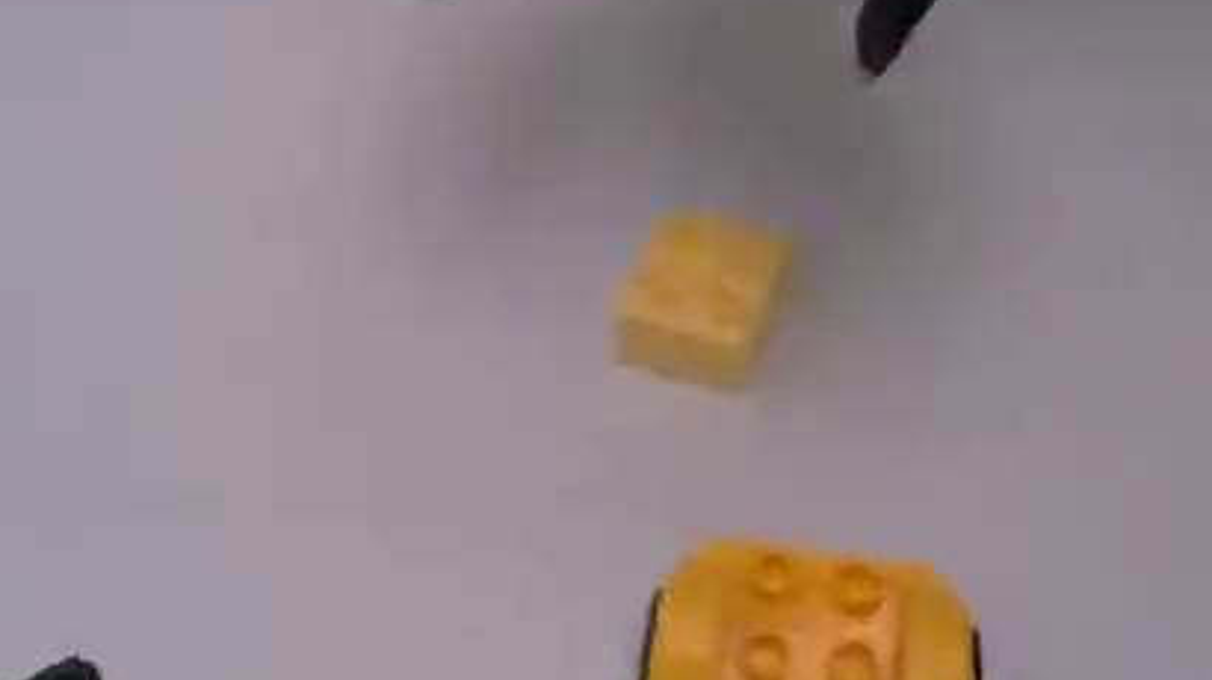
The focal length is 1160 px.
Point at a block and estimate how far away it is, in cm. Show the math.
Pixel: (702, 300)
Opposite edges: (672, 376), (726, 214)
Apparent size = √((726 - 672)² + (376 - 214)²) = 171 px
Physical size ≈ 4.2 cm
Distance = focal length · physical size / apparent size = 1160 · 4.2 / 171 = 28.5 cm
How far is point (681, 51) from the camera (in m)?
0.36
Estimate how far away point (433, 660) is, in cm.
23.5
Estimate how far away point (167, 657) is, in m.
0.24
